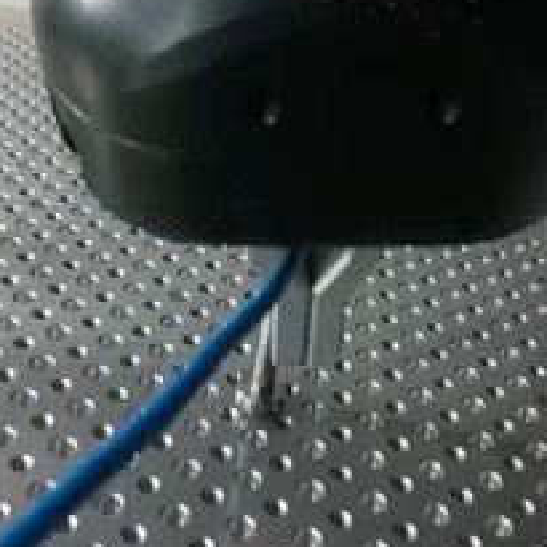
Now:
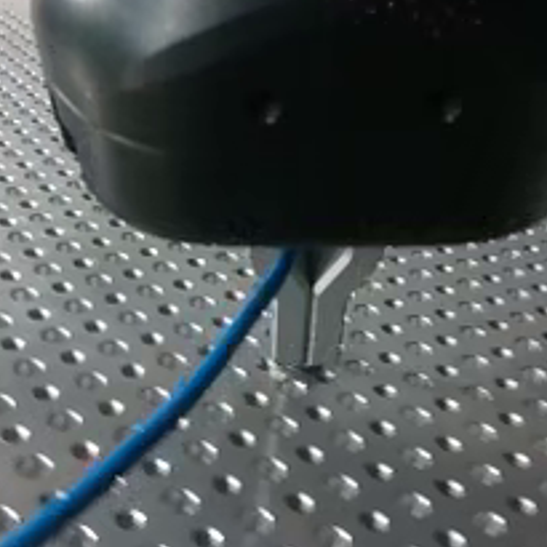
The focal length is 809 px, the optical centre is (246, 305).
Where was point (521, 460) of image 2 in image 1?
[467, 496]
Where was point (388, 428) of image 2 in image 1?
[345, 473]
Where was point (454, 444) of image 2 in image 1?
[407, 483]
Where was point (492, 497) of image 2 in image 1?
[442, 534]
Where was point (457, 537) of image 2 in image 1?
out of view
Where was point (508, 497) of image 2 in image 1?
[456, 535]
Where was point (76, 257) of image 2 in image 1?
[33, 306]
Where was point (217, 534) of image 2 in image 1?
out of view
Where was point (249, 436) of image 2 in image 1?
[217, 492]
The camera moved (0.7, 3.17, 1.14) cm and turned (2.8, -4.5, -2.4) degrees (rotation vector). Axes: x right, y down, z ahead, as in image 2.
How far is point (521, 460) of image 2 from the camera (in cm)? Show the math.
Match in image 1: (467, 496)
Lens distortion: small
Without the rotation = (467, 496) rotated by (-2.8, 4.5, 2.4) degrees = (531, 554)
Disparity in y = 554 − 460 = 94 px
Pixels from centre = 554 − 305 = 249 px
Depth = (focal length × move down − pixels from centre × move ahead) / disparity = (809 × 3.17 − 249 × 1.14) / 94 = (2564.53 − 283.86) / 94 = 2280.67 / 94 = 24.3 cm
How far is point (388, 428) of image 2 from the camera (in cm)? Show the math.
Match in image 1: (345, 473)
Lens distortion: small
Without the rotation = (345, 473) rotated by (-2.8, 4.5, 2.4) degrees = (404, 523)
Disparity in y = 523 − 428 = 95 px
Pixels from centre = 523 − 305 = 218 px
Depth = (focal length × move down − pixels from centre × move ahead) / disparity = (809 × 3.17 − 218 × 1.14) / 95 = (2564.53 − 248.52) / 95 = 2316.01 / 95 = 24.4 cm
